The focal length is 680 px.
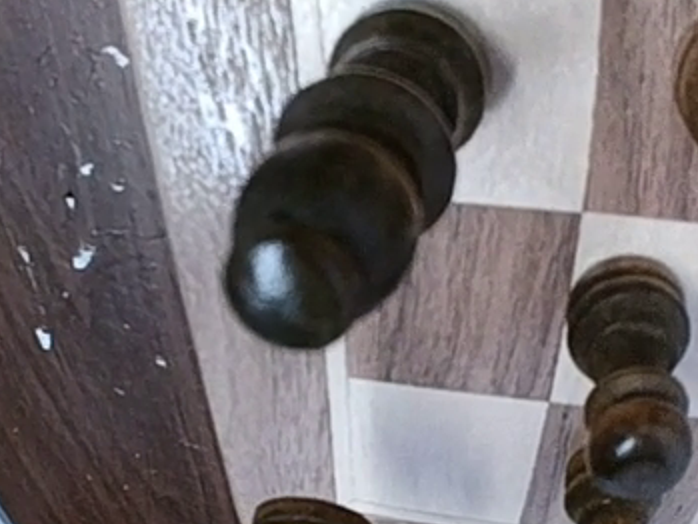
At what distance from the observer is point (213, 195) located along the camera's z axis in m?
0.087

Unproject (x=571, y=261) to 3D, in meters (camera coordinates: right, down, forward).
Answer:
(0.027, 0.000, 0.080)

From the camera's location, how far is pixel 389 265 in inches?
1.62

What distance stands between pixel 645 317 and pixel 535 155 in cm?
2.2

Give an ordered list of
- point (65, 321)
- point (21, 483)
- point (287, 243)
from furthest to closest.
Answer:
1. point (21, 483)
2. point (65, 321)
3. point (287, 243)

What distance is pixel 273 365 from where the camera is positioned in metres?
0.102

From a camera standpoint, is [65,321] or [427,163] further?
[65,321]

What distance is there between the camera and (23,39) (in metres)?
0.107

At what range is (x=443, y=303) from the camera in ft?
0.288

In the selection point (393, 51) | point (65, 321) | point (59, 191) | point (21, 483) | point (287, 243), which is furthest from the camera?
point (21, 483)

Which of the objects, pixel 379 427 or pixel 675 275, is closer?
pixel 675 275

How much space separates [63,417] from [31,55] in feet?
0.339

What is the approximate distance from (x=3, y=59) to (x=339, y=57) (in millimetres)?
79

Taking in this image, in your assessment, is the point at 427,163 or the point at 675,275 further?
the point at 675,275

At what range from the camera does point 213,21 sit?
74 millimetres

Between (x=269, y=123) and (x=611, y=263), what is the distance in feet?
0.145

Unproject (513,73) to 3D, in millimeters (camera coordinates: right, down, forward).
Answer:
(18, -20, 69)

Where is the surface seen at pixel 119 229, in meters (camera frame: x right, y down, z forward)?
(-0.045, -0.007, 0.127)

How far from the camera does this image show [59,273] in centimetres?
13.9

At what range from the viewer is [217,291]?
9.6cm

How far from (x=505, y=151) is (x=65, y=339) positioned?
0.118 m

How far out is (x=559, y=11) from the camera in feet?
0.210

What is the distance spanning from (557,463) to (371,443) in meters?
0.030
